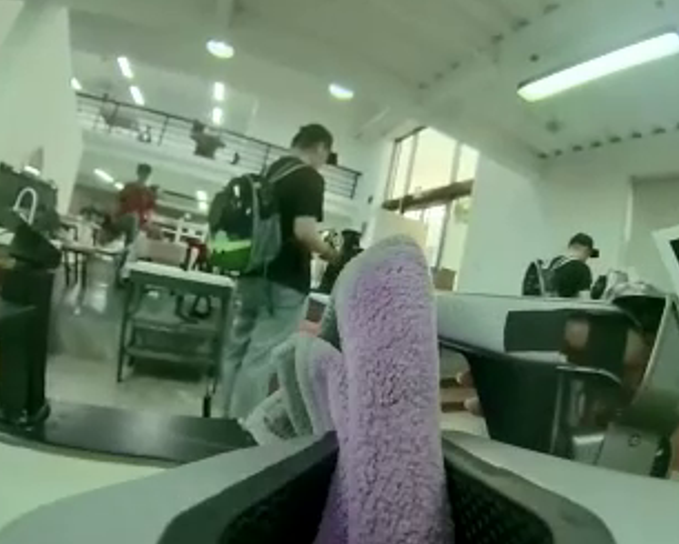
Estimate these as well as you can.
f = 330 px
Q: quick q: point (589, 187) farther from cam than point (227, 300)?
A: yes
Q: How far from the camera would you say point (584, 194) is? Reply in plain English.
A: Point (584, 194) lies at roughly 3.24 m from the camera.
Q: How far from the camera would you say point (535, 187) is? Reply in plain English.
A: In camera coordinates, point (535, 187) has a depth of 3.86 m.
